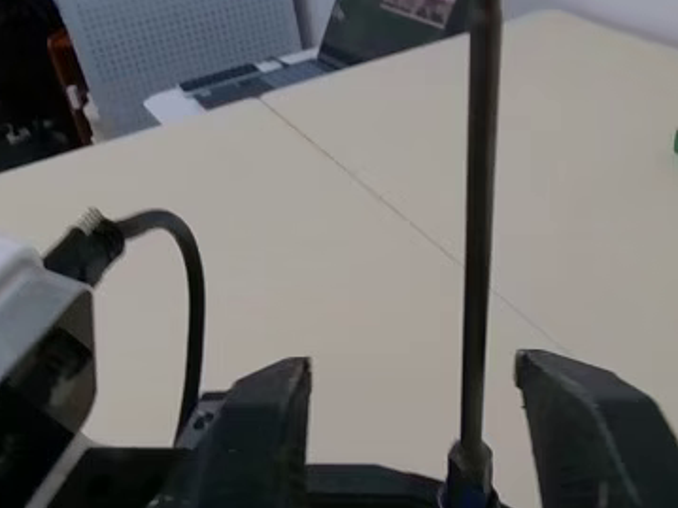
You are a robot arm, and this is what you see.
Q1. From this vantage point, how far off is the surface at (654, 505)?
[1] 6 centimeters [2] 3 centimeters
A1. [1] 6 centimeters

Q2. From this vantage point, how far off is the surface at (42, 490)?
[1] 4 centimeters [2] 15 centimeters [3] 6 centimeters [4] 9 centimeters
A2. [2] 15 centimeters

Q3. From this vantage point, how far off is the surface at (301, 110)?
[1] 125 centimeters [2] 77 centimeters
A3. [2] 77 centimeters

